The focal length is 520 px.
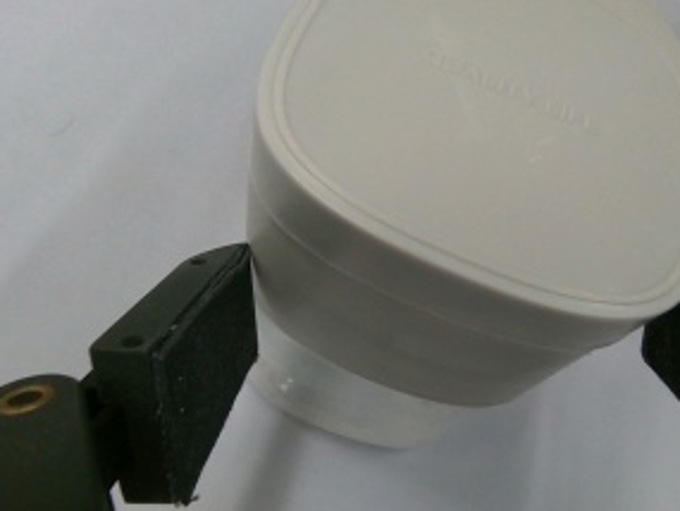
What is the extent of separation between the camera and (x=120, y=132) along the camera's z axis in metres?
0.204

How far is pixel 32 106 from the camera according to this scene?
0.204m

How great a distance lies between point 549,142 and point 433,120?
18 mm

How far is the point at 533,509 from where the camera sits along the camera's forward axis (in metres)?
0.160

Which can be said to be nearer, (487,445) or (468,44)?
(468,44)

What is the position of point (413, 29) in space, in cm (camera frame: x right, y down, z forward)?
(1.2, -3.5, 8.0)

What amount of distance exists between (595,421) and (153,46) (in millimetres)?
231

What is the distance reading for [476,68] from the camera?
78 mm

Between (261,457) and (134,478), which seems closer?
(134,478)

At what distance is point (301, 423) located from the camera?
16.3 cm

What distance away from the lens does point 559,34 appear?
86mm

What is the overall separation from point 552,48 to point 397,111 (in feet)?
0.111

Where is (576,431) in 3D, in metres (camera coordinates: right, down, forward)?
(0.084, 0.063, 0.175)

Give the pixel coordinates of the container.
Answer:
(478, 196)

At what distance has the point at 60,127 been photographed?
0.201m

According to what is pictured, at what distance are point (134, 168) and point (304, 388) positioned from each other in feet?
0.346

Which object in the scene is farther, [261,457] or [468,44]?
[261,457]

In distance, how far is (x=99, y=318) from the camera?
0.170m
